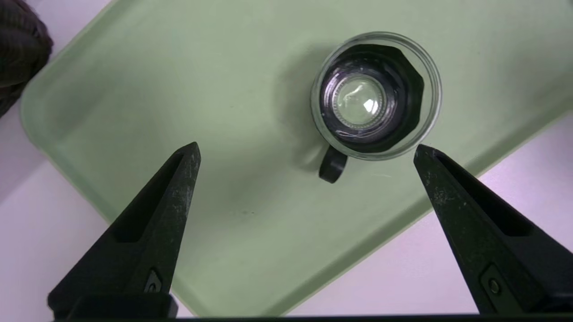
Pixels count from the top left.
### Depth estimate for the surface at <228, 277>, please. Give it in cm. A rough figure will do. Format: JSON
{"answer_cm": 25}

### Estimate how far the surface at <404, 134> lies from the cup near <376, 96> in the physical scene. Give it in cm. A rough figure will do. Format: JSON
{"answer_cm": 5}

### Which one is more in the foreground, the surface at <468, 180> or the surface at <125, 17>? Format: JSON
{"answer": "surface at <468, 180>"}

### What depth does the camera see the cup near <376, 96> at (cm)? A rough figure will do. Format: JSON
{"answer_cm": 22}

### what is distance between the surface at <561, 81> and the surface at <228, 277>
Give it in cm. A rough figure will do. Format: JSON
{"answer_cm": 30}

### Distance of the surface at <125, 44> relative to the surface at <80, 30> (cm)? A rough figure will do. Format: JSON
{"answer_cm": 3}

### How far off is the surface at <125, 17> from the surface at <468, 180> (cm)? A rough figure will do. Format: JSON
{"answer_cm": 25}

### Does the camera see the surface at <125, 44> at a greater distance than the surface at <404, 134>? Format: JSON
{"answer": true}

